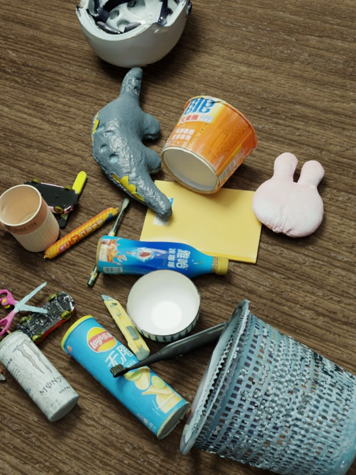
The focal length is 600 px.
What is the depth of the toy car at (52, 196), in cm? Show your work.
Edge pixels: (24, 183), (78, 195)
Real size ≈ 10.4 cm
Size in pixels = √((78 − 24)² + (195 − 183)²) = 55 px
Depth = focal length × real size / size in pixels = 600 × 10.4 / 55 = 113.5 cm
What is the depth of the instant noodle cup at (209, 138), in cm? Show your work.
Edge pixels: (236, 109), (174, 178)
Real size ≈ 16.6 cm
Size in pixels = √((236 − 174)² + (178 − 109)²) = 93 px
Depth = focal length × real size / size in pixels = 600 × 16.6 / 93 = 107.1 cm
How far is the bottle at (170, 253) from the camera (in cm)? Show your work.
Edge pixels: (96, 254), (228, 261)
Real size ≈ 22.3 cm
Size in pixels = √((228 − 96)² + (261 − 254)²) = 132 px
Depth = focal length × real size / size in pixels = 600 × 22.3 / 132 = 101.4 cm
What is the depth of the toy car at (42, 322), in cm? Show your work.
Edge pixels: (26, 334), (71, 296)
Real size ≈ 9.9 cm
Size in pixels = √((71 − 26)² + (334 − 296)²) = 59 px
Depth = focal length × real size / size in pixels = 600 × 9.9 / 59 = 100.7 cm
